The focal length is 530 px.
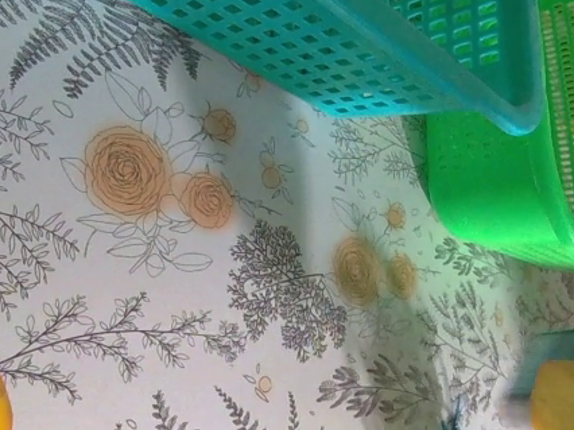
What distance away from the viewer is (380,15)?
17.8cm

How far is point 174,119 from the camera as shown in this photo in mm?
240

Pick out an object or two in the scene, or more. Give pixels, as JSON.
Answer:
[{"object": "cables", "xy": [453, 426]}]

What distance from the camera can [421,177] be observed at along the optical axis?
0.369 metres

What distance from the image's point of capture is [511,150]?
1.002 feet

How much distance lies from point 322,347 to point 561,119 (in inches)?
15.00

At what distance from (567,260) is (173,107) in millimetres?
294

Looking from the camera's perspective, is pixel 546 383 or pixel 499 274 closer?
pixel 546 383

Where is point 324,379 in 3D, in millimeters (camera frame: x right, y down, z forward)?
(19, 85, 274)

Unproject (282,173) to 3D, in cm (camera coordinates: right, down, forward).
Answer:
(-0.3, -2.2, 28.0)

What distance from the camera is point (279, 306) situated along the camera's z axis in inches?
10.33

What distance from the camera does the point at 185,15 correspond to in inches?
8.98

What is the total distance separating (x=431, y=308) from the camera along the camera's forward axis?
1.149 ft

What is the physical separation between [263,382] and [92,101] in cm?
14.8

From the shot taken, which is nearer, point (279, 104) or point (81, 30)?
point (81, 30)

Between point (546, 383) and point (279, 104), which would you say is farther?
point (279, 104)

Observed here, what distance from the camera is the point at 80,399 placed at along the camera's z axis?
7.48 inches

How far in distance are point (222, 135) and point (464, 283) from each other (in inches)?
8.62
